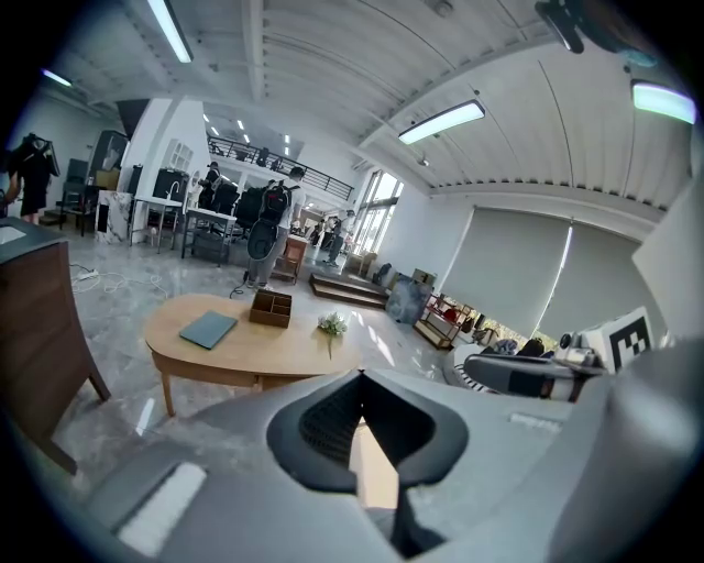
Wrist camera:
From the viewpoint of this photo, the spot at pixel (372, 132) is 1.98 metres away.
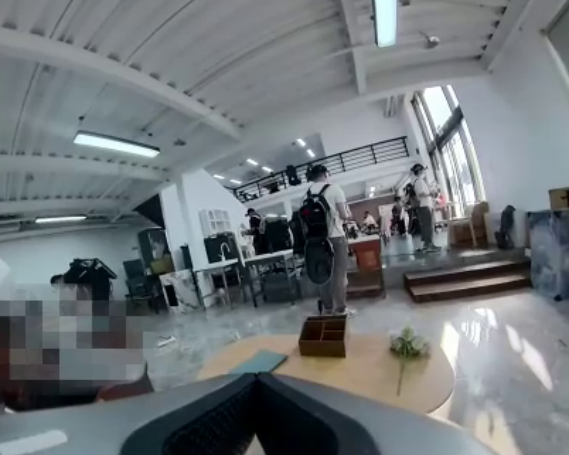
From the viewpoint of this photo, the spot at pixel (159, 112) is 2.37 metres away.
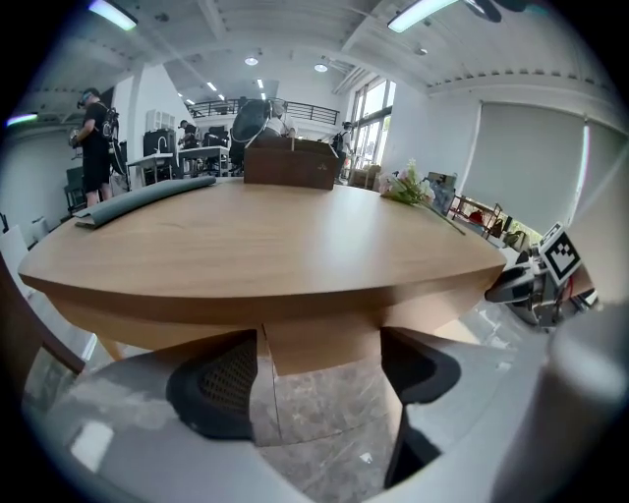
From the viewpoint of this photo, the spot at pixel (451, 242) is 0.13 metres away.
